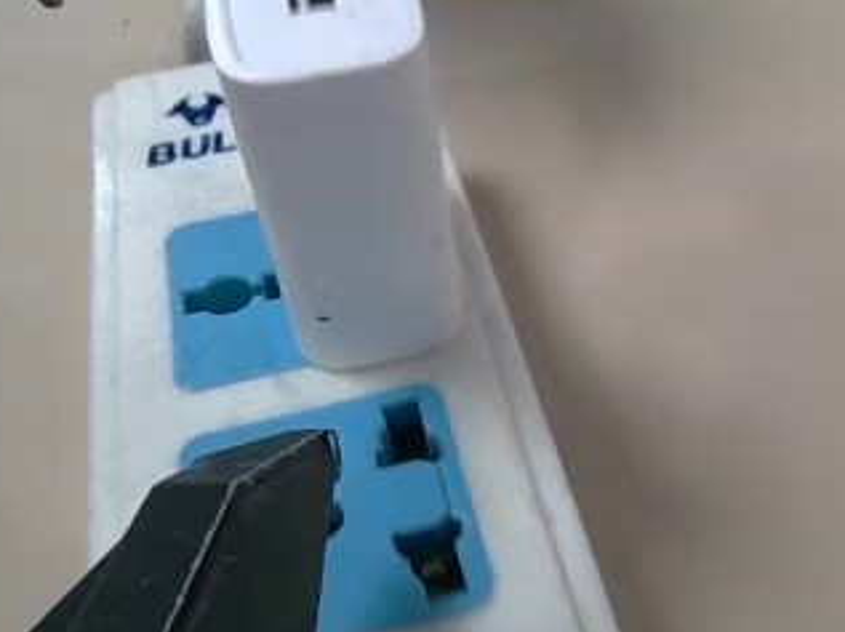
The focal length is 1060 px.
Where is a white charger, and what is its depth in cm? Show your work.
Position in the image: (329, 121)
Edges: (237, 147), (435, 115)
Size in pixels = sqrt((435 - 237)^2 + (147 - 115)^2) = 201 px
True size: about 2.3 cm
Distance from the camera = focal length * true size / size in pixels = 1060 * 2.3 / 201 = 12.1 cm
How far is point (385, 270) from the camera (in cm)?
13.5
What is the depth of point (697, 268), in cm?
18.6
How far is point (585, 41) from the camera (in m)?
0.231
